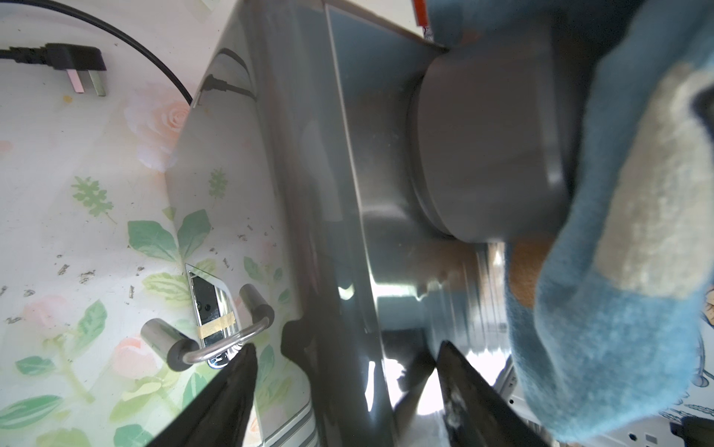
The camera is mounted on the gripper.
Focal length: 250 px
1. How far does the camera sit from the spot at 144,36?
About 27.0 centimeters
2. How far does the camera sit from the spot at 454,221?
About 9.1 centimeters
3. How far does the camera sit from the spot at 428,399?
About 9.4 centimeters
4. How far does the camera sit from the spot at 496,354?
About 12.6 centimeters
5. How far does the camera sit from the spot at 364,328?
About 8.0 centimeters
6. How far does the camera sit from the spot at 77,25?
About 23.6 centimeters
